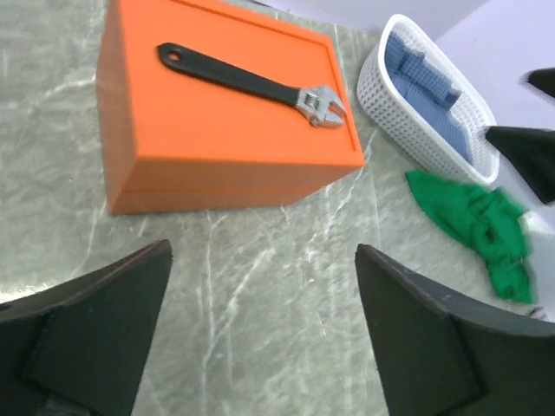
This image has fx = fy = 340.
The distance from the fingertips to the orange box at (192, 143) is 141 mm.
